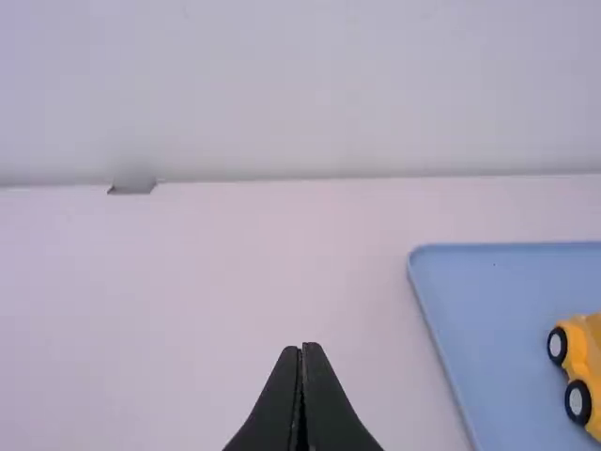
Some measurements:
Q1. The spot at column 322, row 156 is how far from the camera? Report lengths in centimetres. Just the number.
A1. 56.6

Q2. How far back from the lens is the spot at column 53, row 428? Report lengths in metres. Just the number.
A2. 0.255

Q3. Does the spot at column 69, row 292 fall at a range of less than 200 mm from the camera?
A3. no

